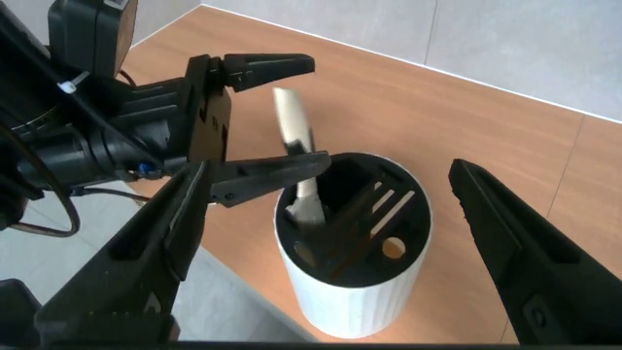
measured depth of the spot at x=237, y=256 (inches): 20
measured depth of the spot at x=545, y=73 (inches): 23
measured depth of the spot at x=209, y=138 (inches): 10
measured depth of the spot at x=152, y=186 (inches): 24
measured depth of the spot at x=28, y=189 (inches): 9
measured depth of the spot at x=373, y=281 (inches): 11
